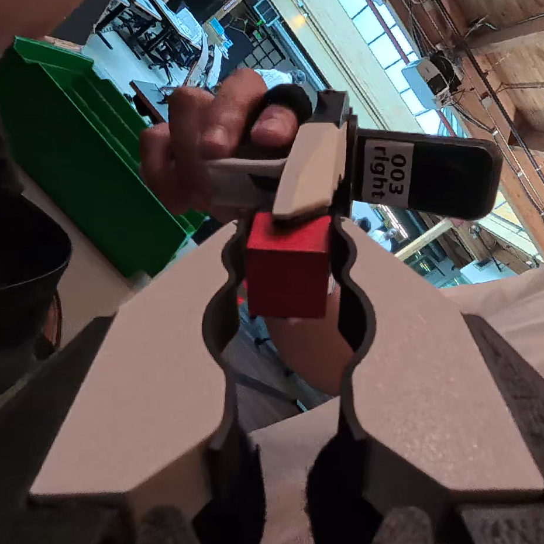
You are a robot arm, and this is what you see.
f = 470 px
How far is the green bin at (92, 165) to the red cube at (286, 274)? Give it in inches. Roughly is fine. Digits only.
19
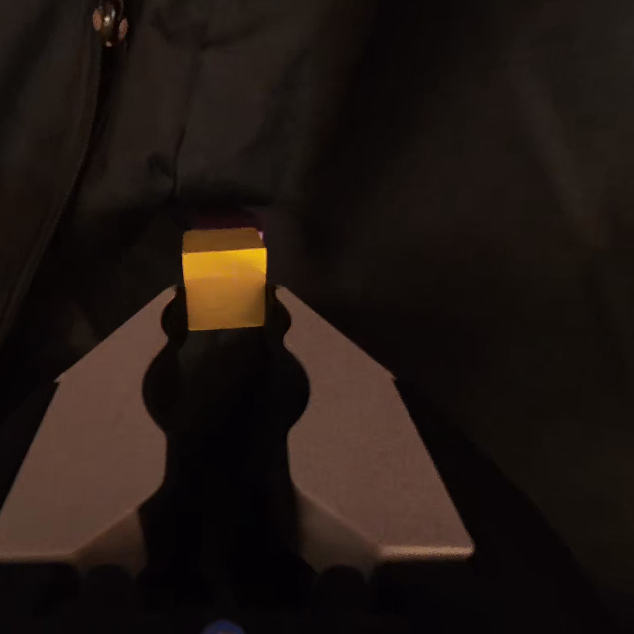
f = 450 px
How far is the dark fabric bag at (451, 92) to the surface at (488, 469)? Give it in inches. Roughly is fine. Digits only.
3
